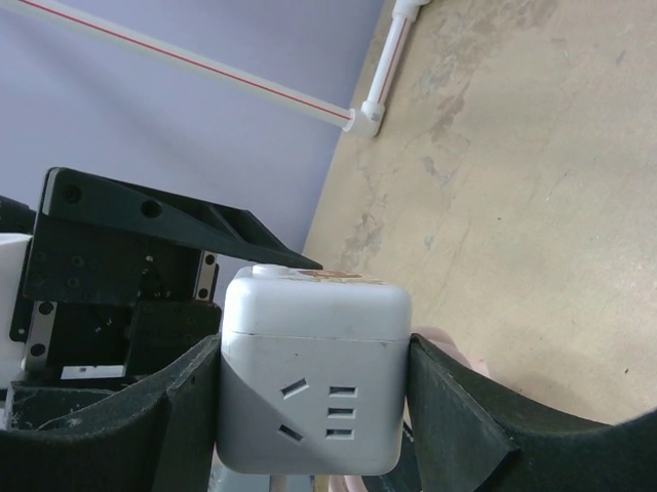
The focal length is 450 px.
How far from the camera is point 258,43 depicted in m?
0.71

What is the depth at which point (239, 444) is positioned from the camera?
0.374 ft

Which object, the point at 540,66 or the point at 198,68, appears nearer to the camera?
the point at 540,66

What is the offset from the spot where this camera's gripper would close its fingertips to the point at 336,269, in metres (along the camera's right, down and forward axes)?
(0.016, 0.007, 0.524)

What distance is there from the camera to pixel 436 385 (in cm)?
9.5

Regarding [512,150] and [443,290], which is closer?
[512,150]

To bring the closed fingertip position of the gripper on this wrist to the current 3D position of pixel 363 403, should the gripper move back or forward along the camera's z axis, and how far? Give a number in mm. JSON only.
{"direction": "back", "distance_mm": 32}

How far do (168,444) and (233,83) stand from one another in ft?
1.81

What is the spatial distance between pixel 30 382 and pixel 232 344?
14.6cm

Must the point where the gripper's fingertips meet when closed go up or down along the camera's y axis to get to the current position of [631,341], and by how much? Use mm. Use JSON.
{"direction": "down", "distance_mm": 33}

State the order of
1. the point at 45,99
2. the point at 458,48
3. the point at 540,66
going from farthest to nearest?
the point at 45,99, the point at 458,48, the point at 540,66

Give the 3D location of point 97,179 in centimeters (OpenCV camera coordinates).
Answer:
(-10.2, -2.9, 19.5)

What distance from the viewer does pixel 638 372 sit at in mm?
276

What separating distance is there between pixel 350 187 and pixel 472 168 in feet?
0.85

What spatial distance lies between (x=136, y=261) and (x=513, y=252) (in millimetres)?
304

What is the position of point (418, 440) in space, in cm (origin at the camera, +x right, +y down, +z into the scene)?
(2.3, 4.9, 11.1)

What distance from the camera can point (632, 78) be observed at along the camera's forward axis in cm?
32.0

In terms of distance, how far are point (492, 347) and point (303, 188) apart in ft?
1.61

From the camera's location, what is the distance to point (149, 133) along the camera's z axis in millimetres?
692

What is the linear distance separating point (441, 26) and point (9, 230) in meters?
0.52

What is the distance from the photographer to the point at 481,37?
482 mm

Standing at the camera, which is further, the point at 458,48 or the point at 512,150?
the point at 458,48

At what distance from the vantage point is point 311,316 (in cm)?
11.4

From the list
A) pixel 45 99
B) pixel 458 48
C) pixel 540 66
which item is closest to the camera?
pixel 540 66

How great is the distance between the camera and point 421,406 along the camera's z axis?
0.353 ft

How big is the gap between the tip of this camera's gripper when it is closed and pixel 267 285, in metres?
0.04

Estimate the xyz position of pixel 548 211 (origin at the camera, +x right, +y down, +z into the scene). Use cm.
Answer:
(17.8, -2.8, 36.1)
